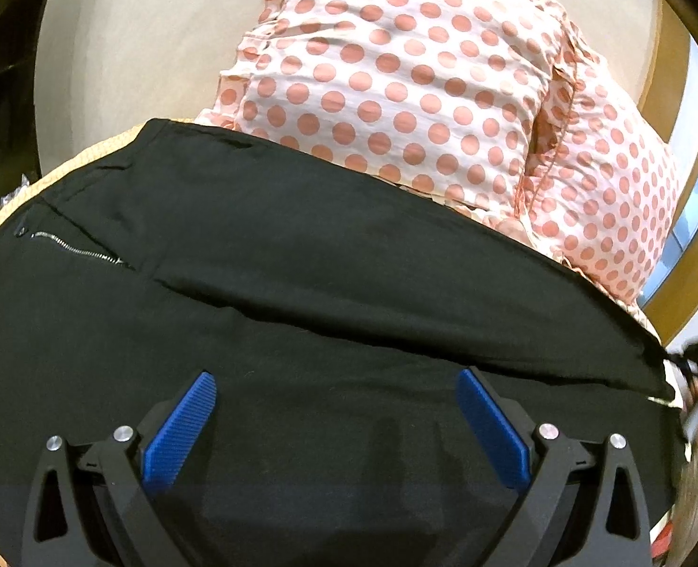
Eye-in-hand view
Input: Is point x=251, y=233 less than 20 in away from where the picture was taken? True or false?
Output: True
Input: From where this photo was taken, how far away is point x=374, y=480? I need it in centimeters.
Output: Approx. 11 cm
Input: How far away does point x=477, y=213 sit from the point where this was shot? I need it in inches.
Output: Approx. 14 in
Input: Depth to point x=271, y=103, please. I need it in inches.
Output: Approx. 12 in
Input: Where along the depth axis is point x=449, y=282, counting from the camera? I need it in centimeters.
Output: Approx. 20 cm
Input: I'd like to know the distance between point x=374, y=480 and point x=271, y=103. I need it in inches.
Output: Approx. 15 in
